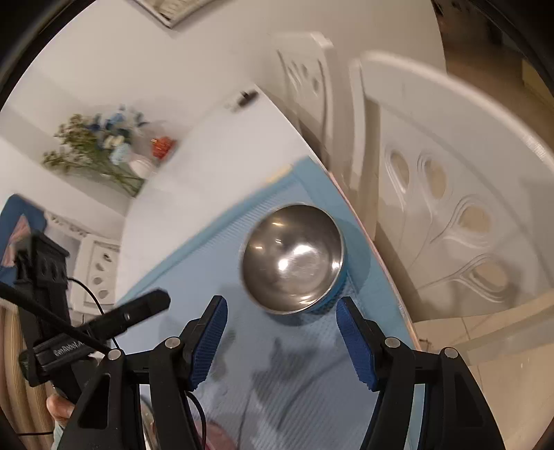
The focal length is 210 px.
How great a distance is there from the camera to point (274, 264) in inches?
9.32

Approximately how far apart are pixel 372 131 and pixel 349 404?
33.8 cm

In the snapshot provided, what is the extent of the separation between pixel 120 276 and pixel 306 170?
0.688 metres

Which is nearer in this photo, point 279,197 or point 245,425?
point 245,425

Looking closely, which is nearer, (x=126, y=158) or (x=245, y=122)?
(x=245, y=122)

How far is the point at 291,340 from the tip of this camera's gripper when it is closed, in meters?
0.128

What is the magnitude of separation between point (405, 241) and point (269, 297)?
0.218 m

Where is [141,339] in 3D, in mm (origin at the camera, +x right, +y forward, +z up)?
(-320, 386, -219)

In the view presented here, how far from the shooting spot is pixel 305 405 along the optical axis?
0.191 m

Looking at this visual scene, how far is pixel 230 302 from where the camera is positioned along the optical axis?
29.7 cm

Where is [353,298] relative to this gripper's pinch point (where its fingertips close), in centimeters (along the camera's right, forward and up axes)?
(7.8, 8.1, -1.9)

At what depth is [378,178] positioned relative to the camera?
287 millimetres

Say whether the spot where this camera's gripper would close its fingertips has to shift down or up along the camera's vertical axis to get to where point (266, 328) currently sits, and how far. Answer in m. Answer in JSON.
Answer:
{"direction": "down", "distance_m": 0.067}

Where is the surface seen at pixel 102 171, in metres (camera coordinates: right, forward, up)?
(-0.747, 0.632, 0.314)

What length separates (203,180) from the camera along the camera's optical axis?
19.33 inches

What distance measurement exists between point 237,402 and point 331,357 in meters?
0.151

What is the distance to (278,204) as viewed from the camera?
1.033 ft

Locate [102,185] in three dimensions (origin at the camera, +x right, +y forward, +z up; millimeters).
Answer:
(-798, 694, 272)

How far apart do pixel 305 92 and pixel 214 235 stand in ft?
1.492

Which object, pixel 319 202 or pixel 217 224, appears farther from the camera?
pixel 217 224

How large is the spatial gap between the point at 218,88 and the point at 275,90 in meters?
0.223

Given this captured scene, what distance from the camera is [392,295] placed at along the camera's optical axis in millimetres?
190

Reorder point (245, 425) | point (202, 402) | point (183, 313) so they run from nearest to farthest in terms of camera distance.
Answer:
point (245, 425) → point (202, 402) → point (183, 313)

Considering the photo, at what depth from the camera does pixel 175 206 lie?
519 millimetres

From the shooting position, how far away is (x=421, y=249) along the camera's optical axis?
0.815ft

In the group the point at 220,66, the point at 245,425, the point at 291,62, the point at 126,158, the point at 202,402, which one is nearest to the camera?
the point at 245,425

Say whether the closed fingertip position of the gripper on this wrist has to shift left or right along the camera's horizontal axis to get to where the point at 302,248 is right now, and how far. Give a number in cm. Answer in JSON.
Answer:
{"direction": "right", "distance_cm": 2.5}
